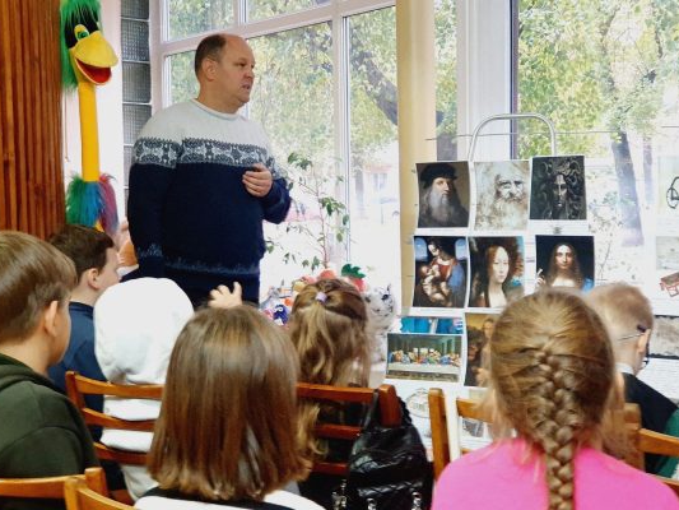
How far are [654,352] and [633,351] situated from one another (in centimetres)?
43

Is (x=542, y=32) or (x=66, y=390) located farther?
(x=542, y=32)

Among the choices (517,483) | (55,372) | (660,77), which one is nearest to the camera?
(517,483)

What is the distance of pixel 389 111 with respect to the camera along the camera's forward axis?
14.2 feet

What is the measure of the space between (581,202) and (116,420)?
1.39m

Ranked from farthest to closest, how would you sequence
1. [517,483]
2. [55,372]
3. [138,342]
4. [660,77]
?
[660,77] → [55,372] → [138,342] → [517,483]

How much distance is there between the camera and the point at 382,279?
4.39 metres

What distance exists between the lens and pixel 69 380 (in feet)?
6.95

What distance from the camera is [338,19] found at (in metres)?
4.51

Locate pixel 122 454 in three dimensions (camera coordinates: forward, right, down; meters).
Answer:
(2.08, -0.50, 0.46)

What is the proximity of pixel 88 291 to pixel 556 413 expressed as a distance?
1.79 m

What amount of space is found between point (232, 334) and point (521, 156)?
7.87 feet

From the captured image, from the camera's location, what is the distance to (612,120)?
340 cm

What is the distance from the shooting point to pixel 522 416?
1.39m

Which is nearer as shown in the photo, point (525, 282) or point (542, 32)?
point (525, 282)

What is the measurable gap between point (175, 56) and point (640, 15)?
3.19 m

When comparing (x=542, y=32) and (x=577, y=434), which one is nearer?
(x=577, y=434)

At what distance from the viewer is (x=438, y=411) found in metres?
1.72

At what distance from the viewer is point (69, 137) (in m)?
4.35

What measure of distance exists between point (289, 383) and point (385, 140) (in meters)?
2.99

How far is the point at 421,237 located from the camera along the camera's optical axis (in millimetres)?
2725

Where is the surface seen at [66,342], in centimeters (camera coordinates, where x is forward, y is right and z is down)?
(193, -58, 19)

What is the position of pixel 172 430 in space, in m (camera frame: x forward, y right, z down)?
(1.43, -0.26, 0.28)
